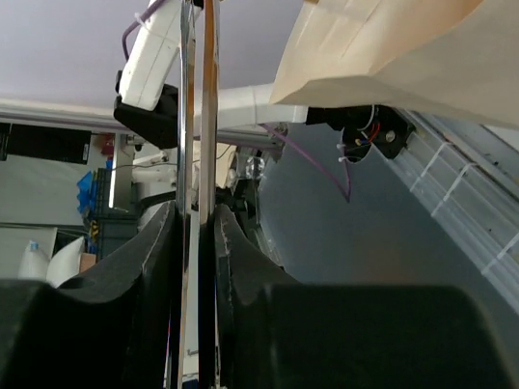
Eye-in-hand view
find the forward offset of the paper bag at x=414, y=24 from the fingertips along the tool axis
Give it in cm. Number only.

15.8

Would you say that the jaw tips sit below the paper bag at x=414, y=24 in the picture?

yes

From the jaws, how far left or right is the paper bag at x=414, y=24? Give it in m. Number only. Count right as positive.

0.144

